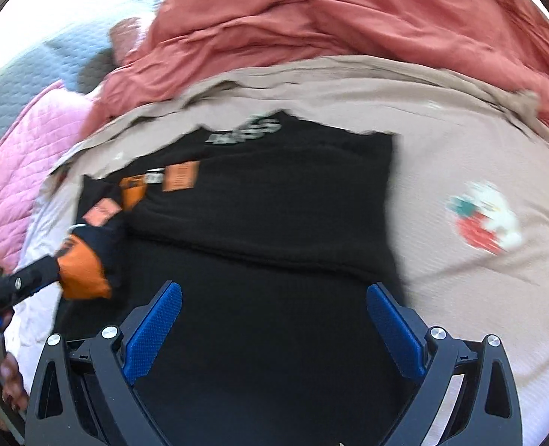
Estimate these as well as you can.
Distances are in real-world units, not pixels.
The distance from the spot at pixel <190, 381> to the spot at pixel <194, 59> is 546mm.
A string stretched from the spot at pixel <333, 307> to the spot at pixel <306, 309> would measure 20mm.
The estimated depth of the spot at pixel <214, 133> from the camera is 304mm.
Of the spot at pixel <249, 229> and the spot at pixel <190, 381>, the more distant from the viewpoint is the spot at pixel <249, 229>.
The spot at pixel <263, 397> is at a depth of 127mm.
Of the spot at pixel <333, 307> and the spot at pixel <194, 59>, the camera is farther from the spot at pixel <194, 59>.
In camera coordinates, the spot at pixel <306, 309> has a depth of 159mm.
